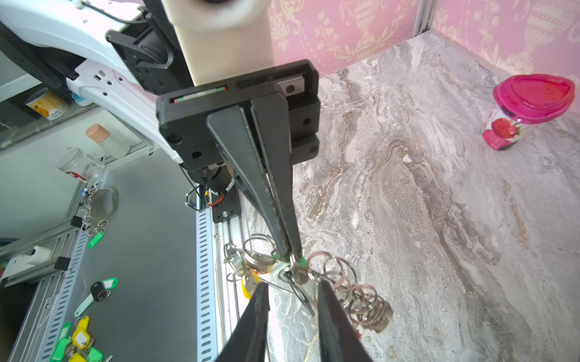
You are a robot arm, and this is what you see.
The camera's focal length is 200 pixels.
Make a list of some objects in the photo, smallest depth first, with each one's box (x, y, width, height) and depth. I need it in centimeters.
- yellow key tag: [72, 316, 18, 33], 42.2 cm
- green key tag: [102, 278, 16, 12], 47.7 cm
- clear glass jar: [57, 148, 48, 38], 66.6 cm
- white bottle: [85, 124, 45, 35], 71.6 cm

